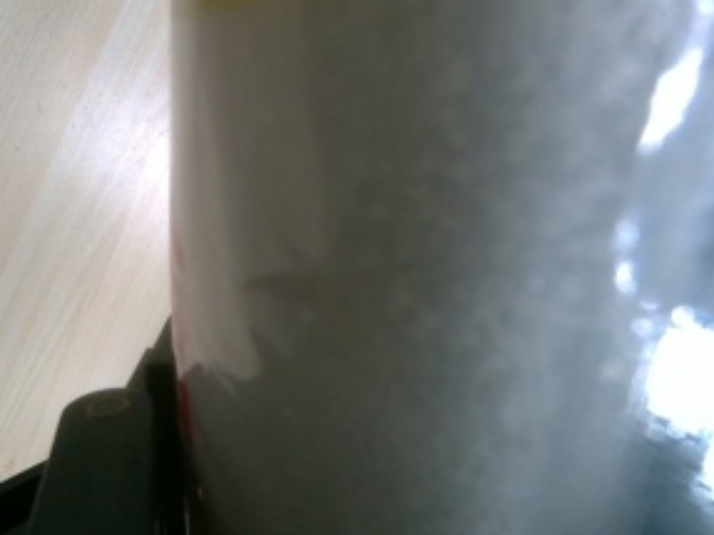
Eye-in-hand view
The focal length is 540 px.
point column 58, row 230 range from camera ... 0.230 m.
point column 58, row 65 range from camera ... 0.194 m.
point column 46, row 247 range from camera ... 0.226 m.
